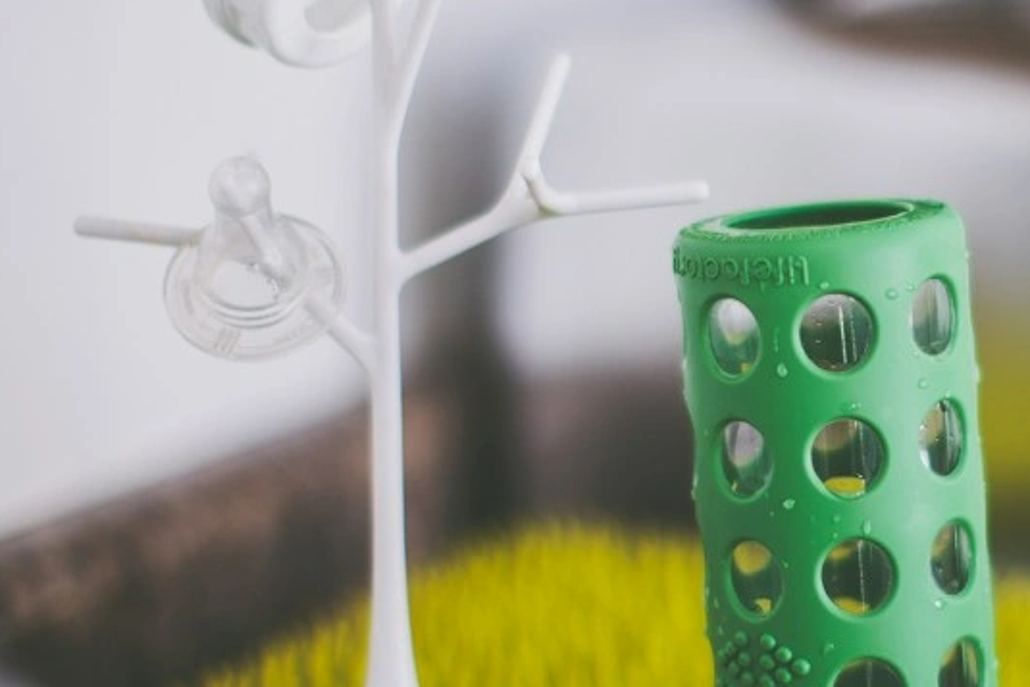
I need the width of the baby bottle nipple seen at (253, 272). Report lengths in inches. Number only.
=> 1.7
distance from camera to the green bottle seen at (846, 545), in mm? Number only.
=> 690
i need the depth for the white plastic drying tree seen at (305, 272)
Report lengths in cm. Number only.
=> 68.2
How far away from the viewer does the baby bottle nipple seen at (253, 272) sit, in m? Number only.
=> 0.676
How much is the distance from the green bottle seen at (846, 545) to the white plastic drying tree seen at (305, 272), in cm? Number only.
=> 12.8
